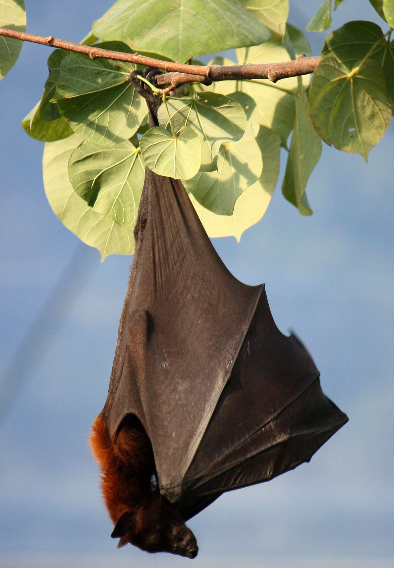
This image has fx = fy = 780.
range to the sunlit leaf at pixel <301, 156> - 0.46 metres
3D distance between the sunlit leaf at pixel <301, 156> and the pale yellow-green leaf at pixel <79, 207> - 0.15 metres
camera range to the point at <330, 46> - 0.37 metres
the pale yellow-green leaf at pixel <79, 207> depth estimate - 0.52 metres
